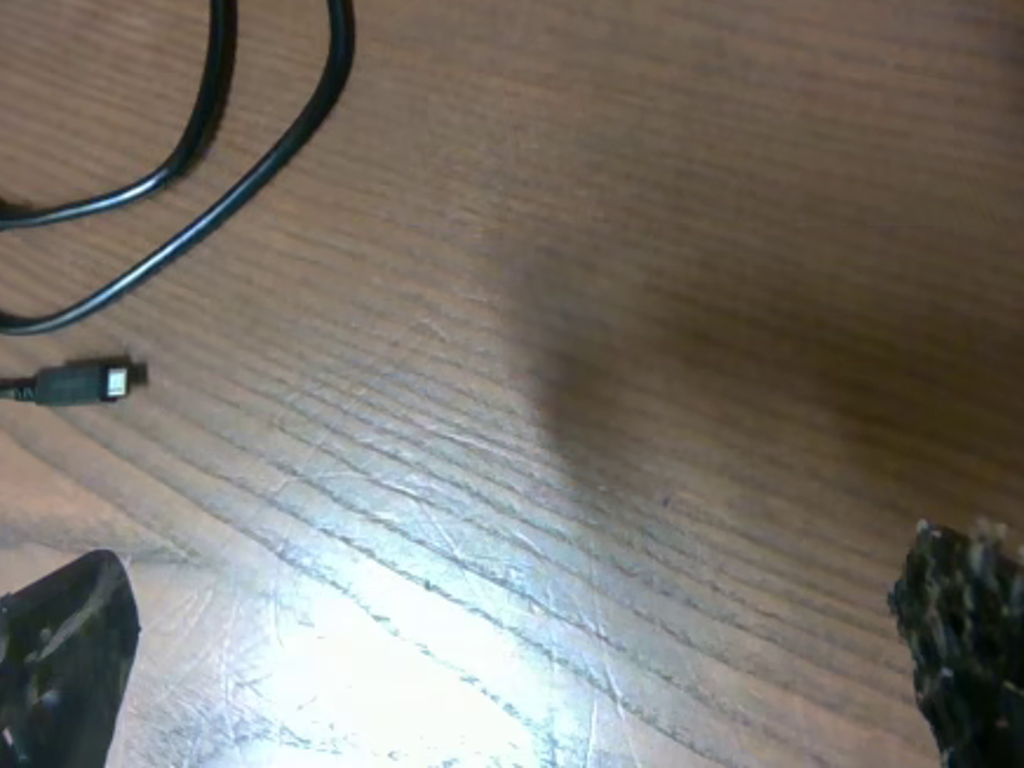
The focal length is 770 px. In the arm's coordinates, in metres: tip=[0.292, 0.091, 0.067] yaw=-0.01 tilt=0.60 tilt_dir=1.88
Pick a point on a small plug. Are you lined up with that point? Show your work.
Small plug: pixel (71, 384)
Spot straight below the gripper: (571, 544)
Offset right in the picture ~ -0.133 m
Offset up in the picture ~ 0.039 m
Picture right, in the arm's axes = (cos(yaw), sin(yaw)) = (cos(-0.01), sin(-0.01)) = (1.000, -0.010)
Picture up, in the arm's axes = (-sin(yaw), cos(yaw)) = (0.010, 1.000)
Move = offset right * picture right + offset up * picture up = -0.133 * (1.000, -0.010) + 0.039 * (0.010, 1.000) = (-0.133, 0.040) m
New position = tip + move = (0.292, 0.091) + (-0.133, 0.040) = (0.159, 0.131) m
Length of the move = sqrt((-0.133)**2 + 0.040**2) = 0.139 m
Lined up (within 0.02 m)? 0.139 >= 0.02, so no
